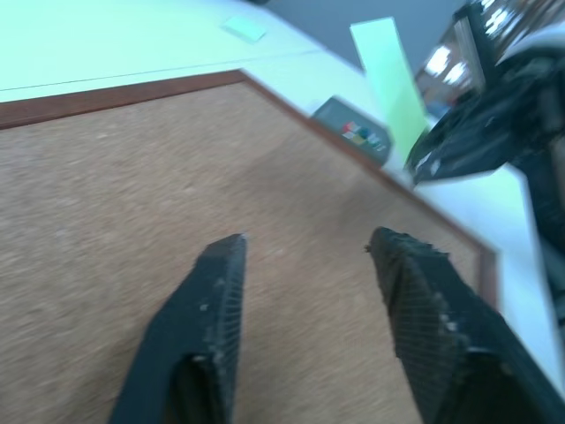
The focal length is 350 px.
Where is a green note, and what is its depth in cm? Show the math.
Position in the image: (238, 26)
Endpoints: (227, 19), (261, 37)
Span in pixels = √((261 − 227)² + (37 − 19)²) = 38 px
Actual span ≈ 5.5 cm
Distance = focal length × actual span ÷ span in pixels = 350 × 5.5 ÷ 38 = 50.7 cm
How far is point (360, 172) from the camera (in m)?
0.30
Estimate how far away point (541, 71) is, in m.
0.16
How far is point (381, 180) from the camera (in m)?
0.30
